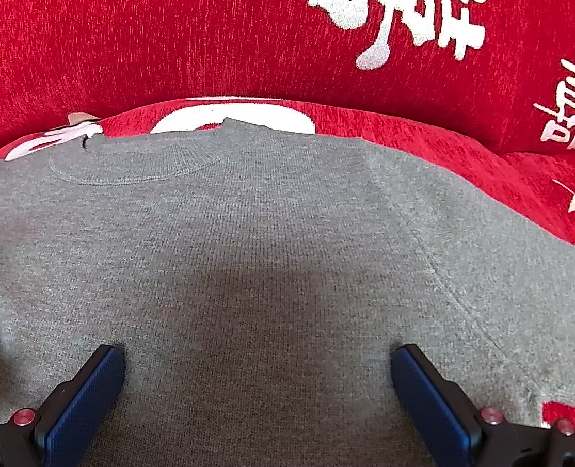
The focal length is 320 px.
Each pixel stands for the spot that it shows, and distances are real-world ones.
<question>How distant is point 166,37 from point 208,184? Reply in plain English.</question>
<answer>About 16.6 cm.</answer>
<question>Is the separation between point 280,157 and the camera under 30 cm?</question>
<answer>yes</answer>
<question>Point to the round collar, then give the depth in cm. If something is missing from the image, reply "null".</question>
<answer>141,159, 19.8 cm</answer>
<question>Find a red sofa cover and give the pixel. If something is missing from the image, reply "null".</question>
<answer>161,35</answer>
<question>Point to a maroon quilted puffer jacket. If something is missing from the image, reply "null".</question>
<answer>null</answer>
